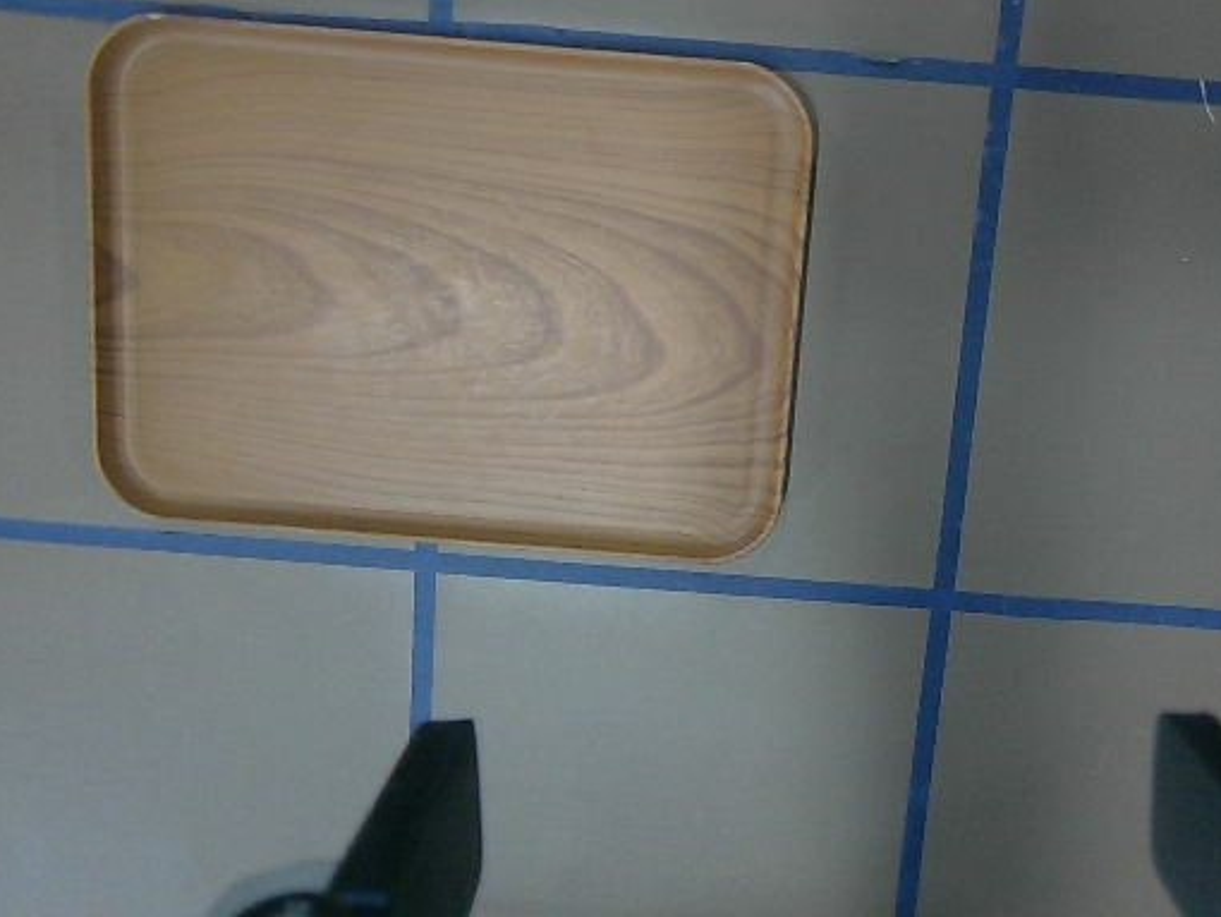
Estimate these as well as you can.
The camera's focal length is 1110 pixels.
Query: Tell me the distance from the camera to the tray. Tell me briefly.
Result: Depth: 0.49 m.
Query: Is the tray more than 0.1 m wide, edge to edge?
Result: yep
